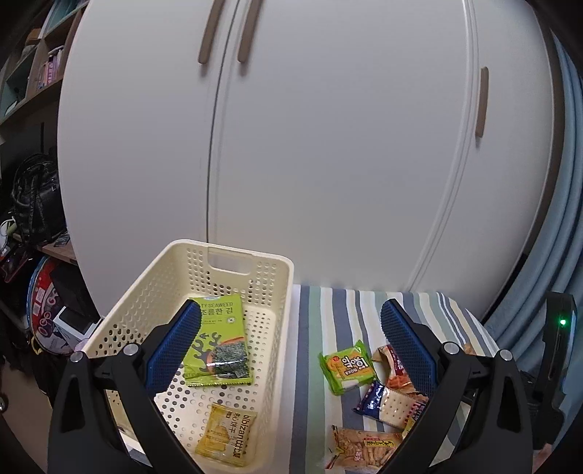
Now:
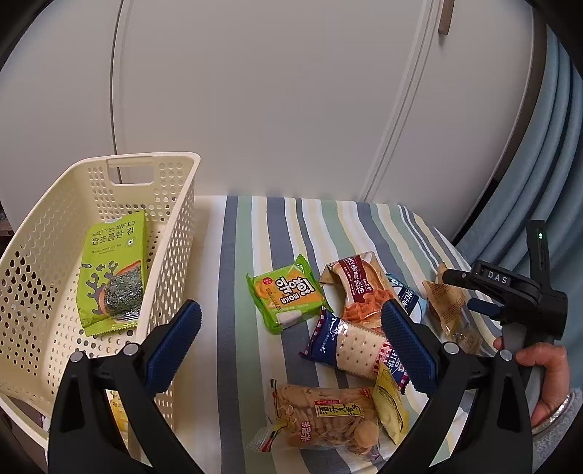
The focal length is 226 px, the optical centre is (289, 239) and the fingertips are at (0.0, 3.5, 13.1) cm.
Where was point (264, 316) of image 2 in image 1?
[330, 382]
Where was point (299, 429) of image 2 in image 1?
[353, 453]
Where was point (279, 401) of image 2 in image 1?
[340, 437]
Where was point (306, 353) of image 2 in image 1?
[358, 409]
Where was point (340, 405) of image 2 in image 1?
[380, 441]
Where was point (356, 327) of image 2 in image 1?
[395, 392]
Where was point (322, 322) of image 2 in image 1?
[372, 388]
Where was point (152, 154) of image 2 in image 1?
[252, 253]
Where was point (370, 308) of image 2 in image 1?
[406, 379]
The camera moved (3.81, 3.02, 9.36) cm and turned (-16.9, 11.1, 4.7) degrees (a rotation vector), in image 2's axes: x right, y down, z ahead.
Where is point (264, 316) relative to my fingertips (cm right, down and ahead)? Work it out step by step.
In image 1: (330, 382)
Lens distortion: too large to triangulate
Depth by eye ~ 21.0 cm
Right of the camera ~ -2.4 cm
Down from the camera ~ 7.5 cm
Offset = (right, down, depth) - fingertips = (-2.4, 7.5, 21.0) - (0.0, 3.5, 13.1) = (-2.4, 4.0, 7.9) cm
Is that point where the fingertips would close? no
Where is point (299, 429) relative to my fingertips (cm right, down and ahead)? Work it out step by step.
In image 1: (353, 453)
Lens distortion: too large to triangulate
Depth by eye ~ 11.1 cm
Right of the camera ~ 0.7 cm
Down from the camera ~ 12.8 cm
Offset = (right, down, depth) - fingertips = (0.7, 12.8, 11.1) - (0.0, 3.5, 13.1) = (0.7, 9.3, -2.0) cm
Is that point where the fingertips would close? no
